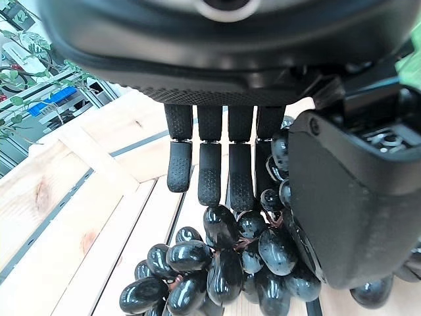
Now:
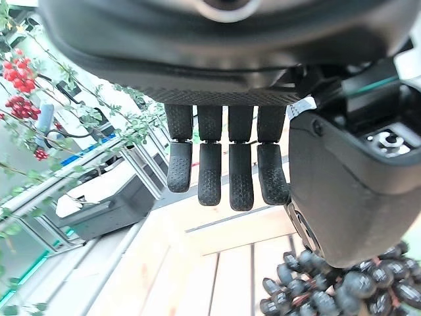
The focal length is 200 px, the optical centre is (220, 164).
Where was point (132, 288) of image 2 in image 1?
[21, 208]
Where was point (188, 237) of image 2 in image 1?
[116, 164]
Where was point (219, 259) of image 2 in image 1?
[155, 186]
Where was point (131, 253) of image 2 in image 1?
[19, 170]
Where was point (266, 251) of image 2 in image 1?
hidden
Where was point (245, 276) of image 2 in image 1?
[174, 199]
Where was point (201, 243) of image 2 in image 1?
[134, 169]
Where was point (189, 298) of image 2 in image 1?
[116, 225]
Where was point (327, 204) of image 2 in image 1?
on the gripper
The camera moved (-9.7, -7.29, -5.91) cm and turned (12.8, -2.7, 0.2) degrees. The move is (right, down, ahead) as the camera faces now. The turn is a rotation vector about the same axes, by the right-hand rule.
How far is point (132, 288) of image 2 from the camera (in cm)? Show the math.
In image 1: (21, 208)
Lens distortion: small
With the camera's turn undone = (21, 208) rotated by (-12.8, 2.7, -0.2) degrees = (25, 256)
Disparity in x = 25 - 132 = -107 px
Pixels from centre = 25 - 220 = -195 px
Depth = (focal length * move right - pixels from centre * move ahead) / disparity = (200 * (-9.7) - (-195) * (-5.91)) / (-107) = (-1940 - 1152.45) / (-107) = -3092.45 / (-107) = 28.9 cm
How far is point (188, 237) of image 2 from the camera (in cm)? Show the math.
In image 1: (116, 164)
Lens distortion: small
With the camera's turn undone = (116, 164) rotated by (-12.8, 2.7, -0.2) degrees = (125, 209)
Disparity in x = 125 - 188 = -63 px
Pixels from centre = 125 - 220 = -95 px
Depth = (focal length * move right - pixels from centre * move ahead) / disparity = (200 * (-9.7) - (-95) * (-5.91)) / (-63) = (-1940 - 561.45) / (-63) = -2501.45 / (-63) = 39.7 cm
